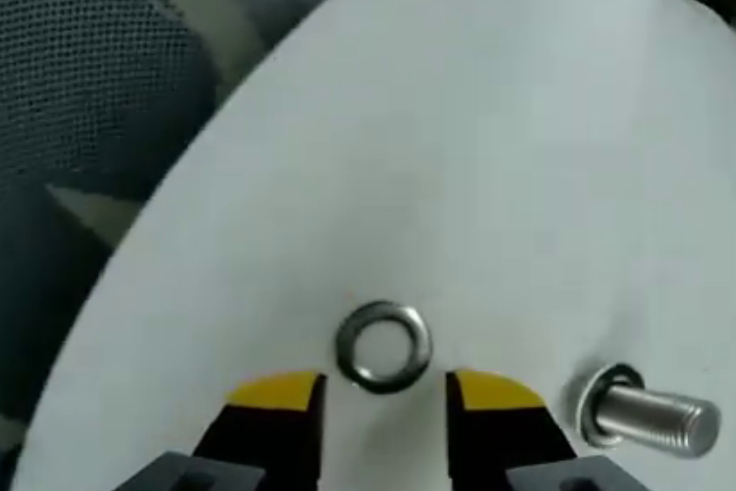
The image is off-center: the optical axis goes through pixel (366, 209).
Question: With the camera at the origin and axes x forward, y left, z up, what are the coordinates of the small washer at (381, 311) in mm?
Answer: [139, -4, -39]

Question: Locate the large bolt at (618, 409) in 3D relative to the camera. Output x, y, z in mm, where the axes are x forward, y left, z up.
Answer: [103, -90, -74]

